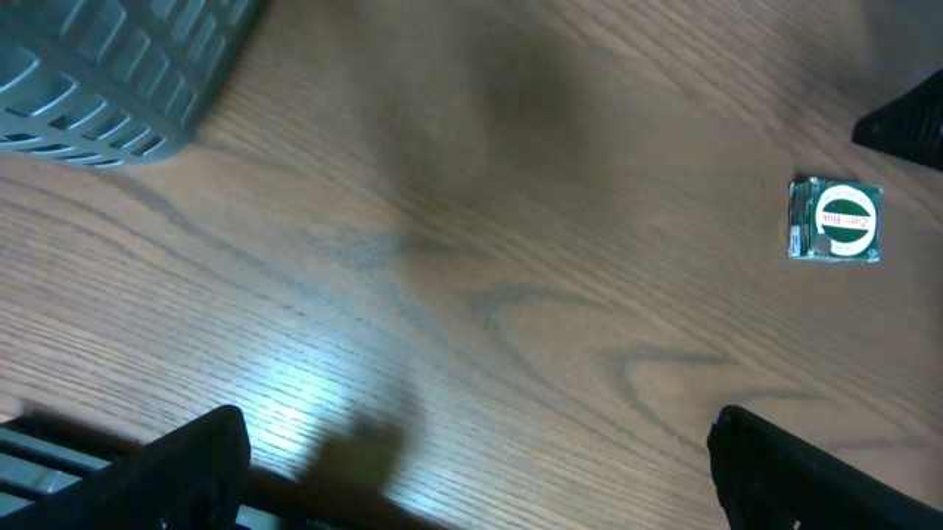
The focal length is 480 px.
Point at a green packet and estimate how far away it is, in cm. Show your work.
Pixel: (833, 205)
Edge pixels: (834, 261), (835, 182)
Size in the image = √((835 − 834)² + (261 − 182)²) = 79 px
Physical size ≈ 6.3 cm
Depth = focal length × physical size / size in the image = 480 × 6.3 / 79 = 38.3 cm
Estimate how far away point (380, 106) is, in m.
0.337
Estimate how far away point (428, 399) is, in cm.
33.4
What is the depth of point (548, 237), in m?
0.353
